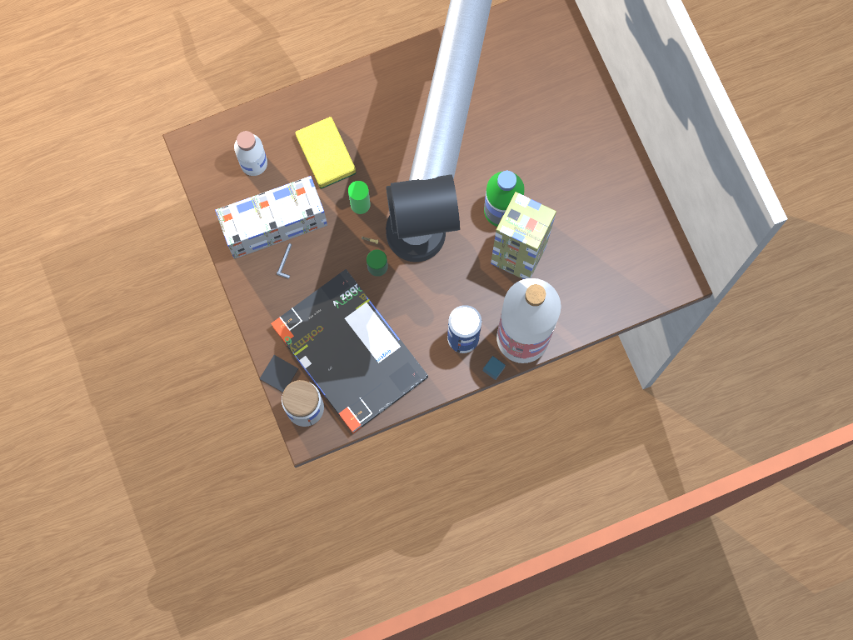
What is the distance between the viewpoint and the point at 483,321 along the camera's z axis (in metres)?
2.560

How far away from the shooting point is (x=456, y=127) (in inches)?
82.57

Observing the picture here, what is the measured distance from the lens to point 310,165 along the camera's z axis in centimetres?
259.4

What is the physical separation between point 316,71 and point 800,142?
1.148m

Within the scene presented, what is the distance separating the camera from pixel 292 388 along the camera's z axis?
243.0 cm

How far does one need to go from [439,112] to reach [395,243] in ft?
1.594

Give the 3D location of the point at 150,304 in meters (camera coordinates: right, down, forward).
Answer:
(-0.631, -0.035, 3.477)

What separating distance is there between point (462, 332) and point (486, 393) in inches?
40.38

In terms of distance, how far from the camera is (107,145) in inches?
140.16

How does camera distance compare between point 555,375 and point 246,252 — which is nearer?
point 246,252

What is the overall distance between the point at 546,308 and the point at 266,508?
1.291 m

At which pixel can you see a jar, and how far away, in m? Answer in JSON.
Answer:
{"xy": [302, 403], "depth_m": 2.425}

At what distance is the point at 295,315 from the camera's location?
8.316ft

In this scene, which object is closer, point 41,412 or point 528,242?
point 528,242

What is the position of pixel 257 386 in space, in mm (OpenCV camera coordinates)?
(-381, 150, 3435)

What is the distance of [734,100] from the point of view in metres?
3.583

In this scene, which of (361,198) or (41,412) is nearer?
(361,198)

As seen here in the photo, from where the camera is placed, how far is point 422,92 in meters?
2.649

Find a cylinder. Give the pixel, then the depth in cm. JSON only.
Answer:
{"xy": [359, 197], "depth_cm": 252.4}
